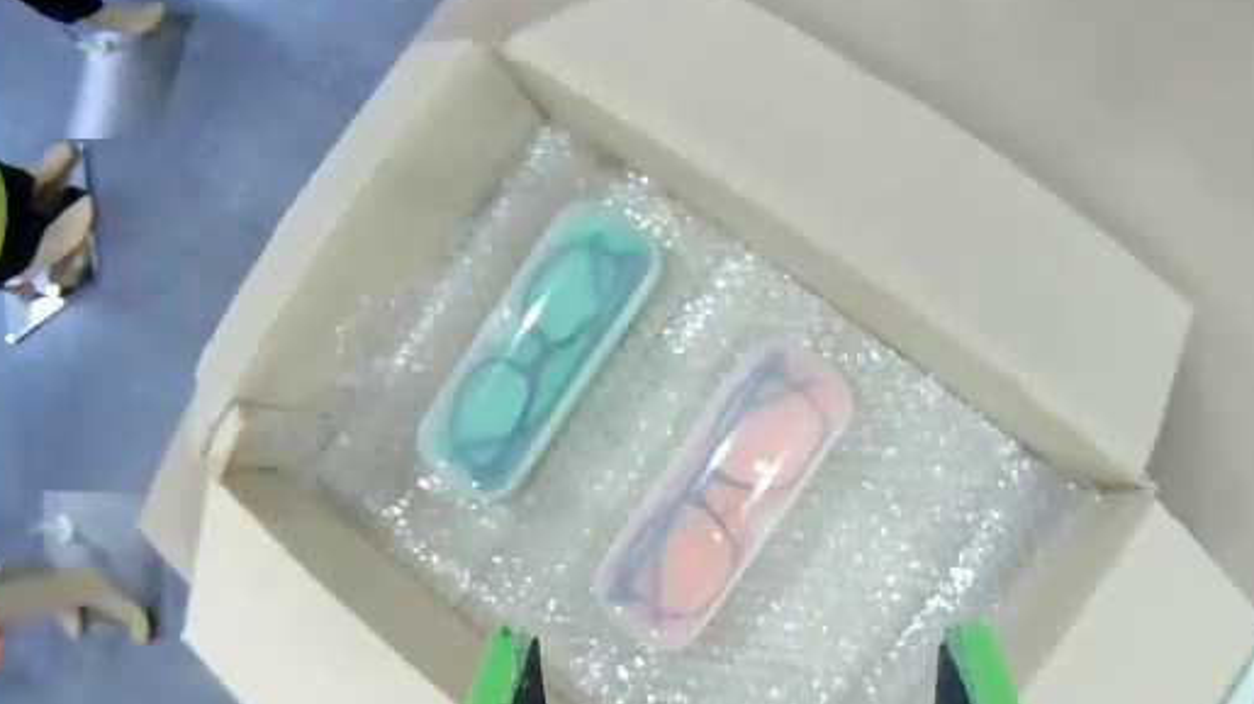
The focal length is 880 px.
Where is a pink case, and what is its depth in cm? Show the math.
Pixel: (780, 412)
Edge pixels: (628, 629), (817, 357)
Apparent span = √((817 − 628)² + (629 − 357)²) = 331 px
True span ≈ 17.0 cm
Depth = focal length × true span / apparent span = 880 × 17.0 / 331 = 45.2 cm
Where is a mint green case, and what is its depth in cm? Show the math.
Pixel: (590, 276)
Edge pixels: (452, 481), (625, 221)
Apparent span = √((625 − 452)² + (481 − 221)²) = 312 px
True span ≈ 16.2 cm
Depth = focal length × true span / apparent span = 880 × 16.2 / 312 = 45.7 cm
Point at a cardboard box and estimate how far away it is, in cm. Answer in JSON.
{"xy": [829, 169], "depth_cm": 37.7}
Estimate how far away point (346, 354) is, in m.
0.454
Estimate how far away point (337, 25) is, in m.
1.497
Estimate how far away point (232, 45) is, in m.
1.532
